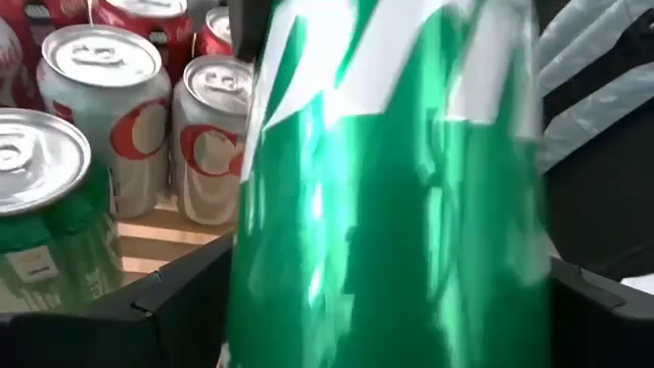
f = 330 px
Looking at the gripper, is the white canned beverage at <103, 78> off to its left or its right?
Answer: Left
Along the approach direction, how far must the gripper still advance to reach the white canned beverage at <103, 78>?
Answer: 82 millimeters
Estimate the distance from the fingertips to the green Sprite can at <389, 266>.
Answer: 55 millimeters
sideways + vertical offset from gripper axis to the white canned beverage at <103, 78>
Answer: Left: 127 millimeters and up: 50 millimeters
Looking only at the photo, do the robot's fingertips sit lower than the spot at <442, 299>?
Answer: No
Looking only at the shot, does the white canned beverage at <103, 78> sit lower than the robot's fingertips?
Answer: No
